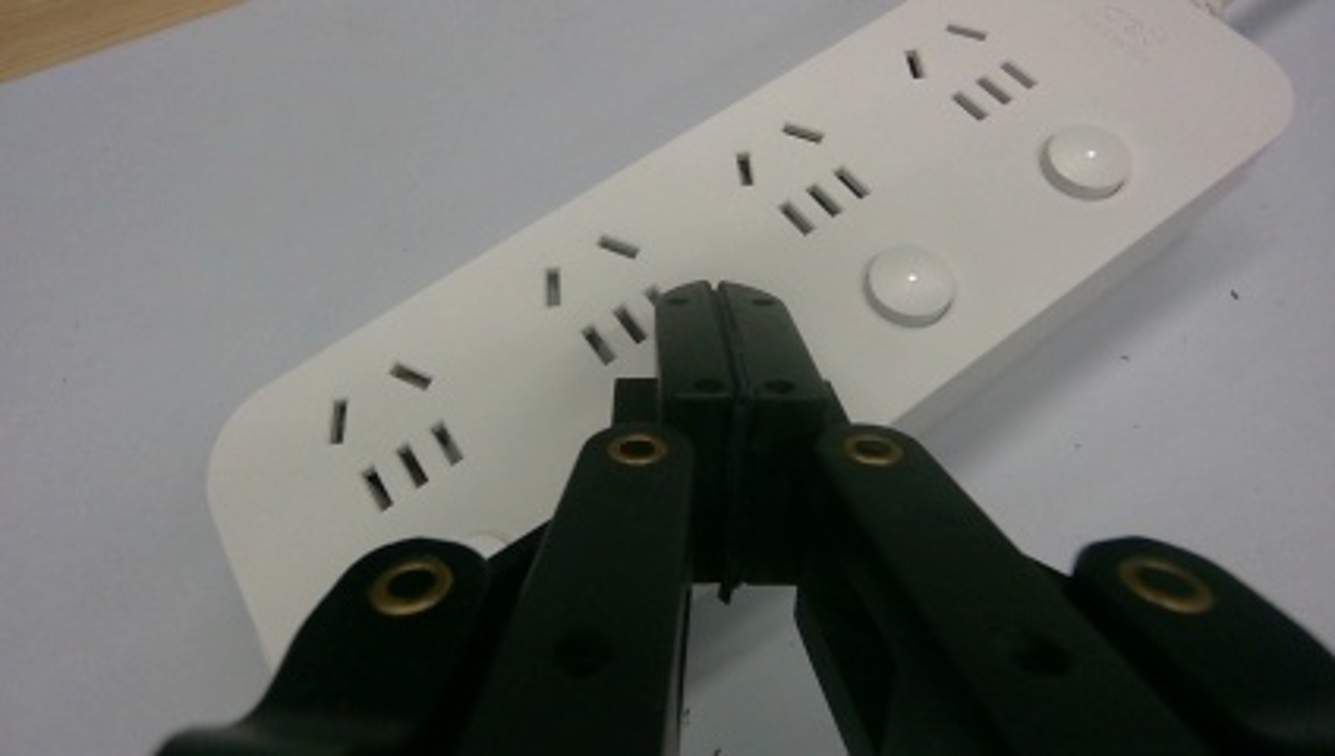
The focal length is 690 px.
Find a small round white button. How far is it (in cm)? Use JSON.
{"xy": [911, 278], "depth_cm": 11.3}
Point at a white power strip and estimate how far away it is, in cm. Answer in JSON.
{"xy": [943, 181], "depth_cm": 12.2}
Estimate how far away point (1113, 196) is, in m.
0.118
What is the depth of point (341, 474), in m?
0.107
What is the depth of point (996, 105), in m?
0.127
